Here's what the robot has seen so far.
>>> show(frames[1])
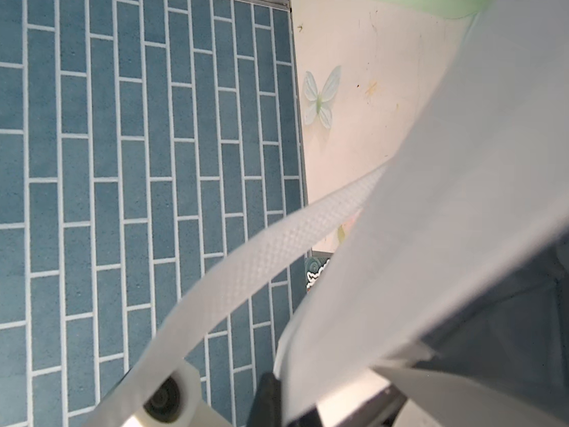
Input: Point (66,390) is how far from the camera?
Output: Roughly 19.5 in
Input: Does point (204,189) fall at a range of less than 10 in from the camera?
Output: No
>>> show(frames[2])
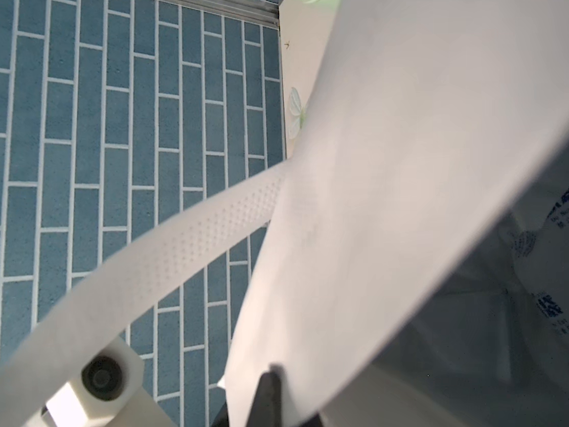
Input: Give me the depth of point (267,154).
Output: Roughly 26.8 in
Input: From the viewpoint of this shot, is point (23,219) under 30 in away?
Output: Yes
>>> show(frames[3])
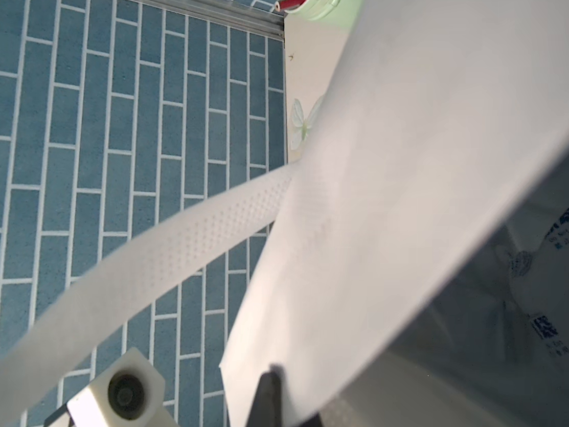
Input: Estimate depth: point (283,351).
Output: Roughly 3.8 in
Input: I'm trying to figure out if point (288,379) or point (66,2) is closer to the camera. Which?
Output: Point (288,379)
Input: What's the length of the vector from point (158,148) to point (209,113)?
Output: Roughly 4.5 in
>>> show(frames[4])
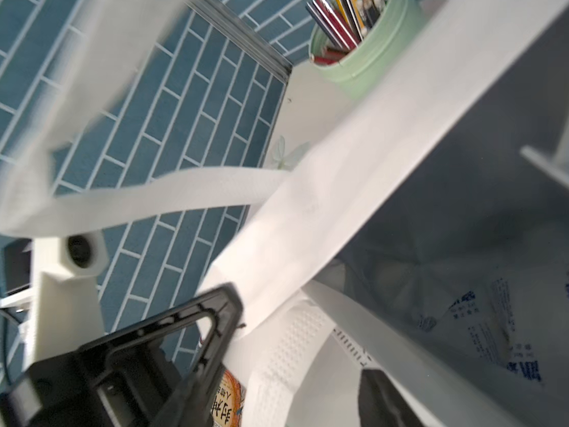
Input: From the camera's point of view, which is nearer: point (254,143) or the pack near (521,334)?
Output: The pack near (521,334)
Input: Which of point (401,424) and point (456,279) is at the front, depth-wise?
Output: Point (401,424)
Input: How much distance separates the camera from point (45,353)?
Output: Roughly 6.9 in
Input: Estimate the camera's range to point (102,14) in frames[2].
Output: Roughly 21.8 in
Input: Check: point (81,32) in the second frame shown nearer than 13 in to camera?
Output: No
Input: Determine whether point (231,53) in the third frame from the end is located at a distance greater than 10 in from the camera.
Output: Yes
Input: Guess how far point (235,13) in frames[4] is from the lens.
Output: Roughly 26.6 in
